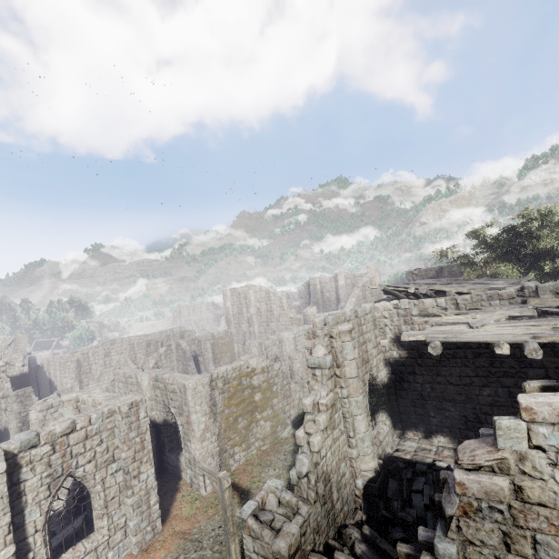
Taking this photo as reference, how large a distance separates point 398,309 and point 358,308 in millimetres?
2281

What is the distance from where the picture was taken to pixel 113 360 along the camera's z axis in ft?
111

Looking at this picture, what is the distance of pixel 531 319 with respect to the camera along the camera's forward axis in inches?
368

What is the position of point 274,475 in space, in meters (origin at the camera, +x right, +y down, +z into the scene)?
(-0.30, 10.99, 15.97)

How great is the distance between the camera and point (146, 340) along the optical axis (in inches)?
1474

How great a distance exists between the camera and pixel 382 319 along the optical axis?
15.0 metres

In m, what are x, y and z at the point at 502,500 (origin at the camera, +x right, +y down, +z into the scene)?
(3.48, 3.47, 4.47)

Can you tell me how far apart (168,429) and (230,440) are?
428cm

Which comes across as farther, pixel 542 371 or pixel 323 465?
pixel 542 371

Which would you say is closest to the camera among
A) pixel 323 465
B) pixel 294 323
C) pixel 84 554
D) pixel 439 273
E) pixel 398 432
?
pixel 323 465

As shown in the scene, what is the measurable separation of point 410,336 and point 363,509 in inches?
247

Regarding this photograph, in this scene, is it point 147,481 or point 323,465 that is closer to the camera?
point 323,465

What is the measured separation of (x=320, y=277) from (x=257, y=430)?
2844 centimetres

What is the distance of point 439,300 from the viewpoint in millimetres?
13650

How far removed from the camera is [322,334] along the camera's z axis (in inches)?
420

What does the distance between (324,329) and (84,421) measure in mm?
10489

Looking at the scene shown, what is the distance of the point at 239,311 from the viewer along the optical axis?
4271 centimetres

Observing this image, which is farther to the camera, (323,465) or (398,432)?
(398,432)

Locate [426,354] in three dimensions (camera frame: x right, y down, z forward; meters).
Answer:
(7.19, 3.75, 14.12)

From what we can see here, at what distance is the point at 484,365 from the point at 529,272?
13.2m

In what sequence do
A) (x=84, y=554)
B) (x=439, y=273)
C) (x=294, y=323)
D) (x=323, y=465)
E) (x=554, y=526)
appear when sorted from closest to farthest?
(x=554, y=526) < (x=323, y=465) < (x=84, y=554) < (x=439, y=273) < (x=294, y=323)

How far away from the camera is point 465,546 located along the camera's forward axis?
4.78 metres

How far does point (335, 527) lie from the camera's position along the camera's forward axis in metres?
9.05
